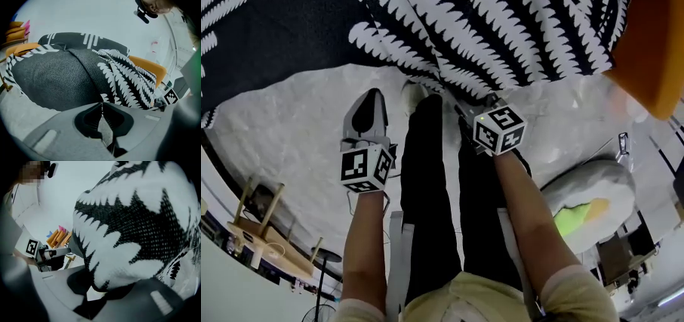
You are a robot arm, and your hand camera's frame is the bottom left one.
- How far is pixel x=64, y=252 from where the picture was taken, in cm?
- 16.1 centimeters
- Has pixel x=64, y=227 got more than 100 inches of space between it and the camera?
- nope
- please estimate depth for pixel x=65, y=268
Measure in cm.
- 128.7 centimeters
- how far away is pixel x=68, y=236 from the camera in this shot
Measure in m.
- 0.891 meters
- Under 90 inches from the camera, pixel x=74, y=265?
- yep
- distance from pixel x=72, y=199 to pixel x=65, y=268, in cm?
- 197.1 centimeters
